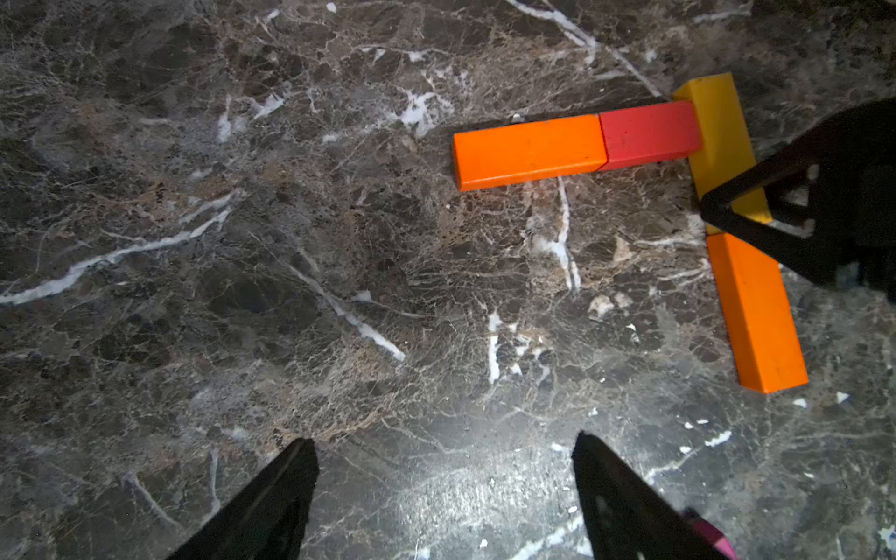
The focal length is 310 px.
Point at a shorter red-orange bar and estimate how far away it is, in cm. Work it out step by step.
Position in the image: (549, 148)
Edges: (455, 163), (603, 140)
Apparent size = √((603 − 455)² + (163 − 140)²) = 150 px
Real size ≈ 9.0 cm
Distance from the camera = focal length × real size / apparent size = 310 × 9.0 / 150 = 18.6 cm
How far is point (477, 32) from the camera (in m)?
0.204
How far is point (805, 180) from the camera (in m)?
0.174
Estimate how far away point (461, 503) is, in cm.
17.9
